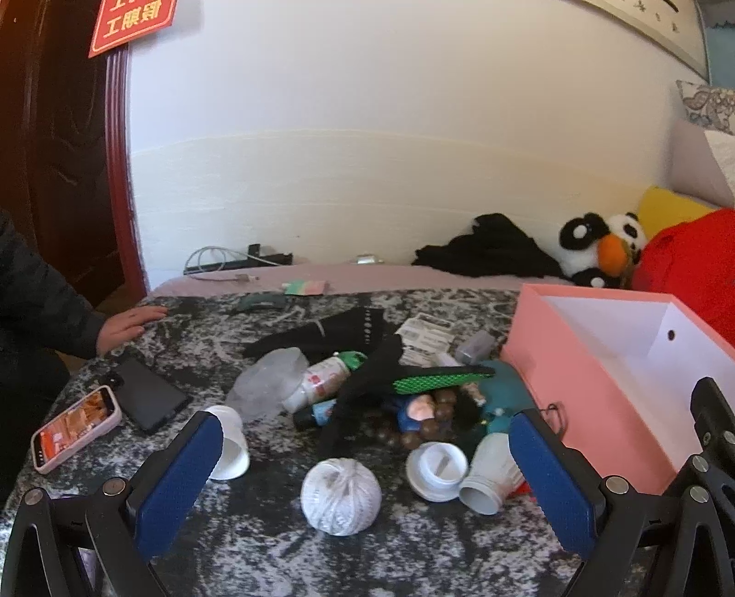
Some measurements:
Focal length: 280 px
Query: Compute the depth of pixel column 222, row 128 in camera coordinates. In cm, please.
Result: It's roughly 66.8 centimetres from the lens.
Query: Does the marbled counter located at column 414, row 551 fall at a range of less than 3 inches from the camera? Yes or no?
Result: No
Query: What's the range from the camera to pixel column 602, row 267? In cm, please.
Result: Estimated at 62.7 centimetres.
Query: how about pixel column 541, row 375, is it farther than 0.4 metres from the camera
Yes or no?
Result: No
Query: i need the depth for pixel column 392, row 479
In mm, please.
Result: 279 millimetres from the camera.
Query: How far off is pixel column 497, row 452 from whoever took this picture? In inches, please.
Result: It's roughly 9.9 inches from the lens.
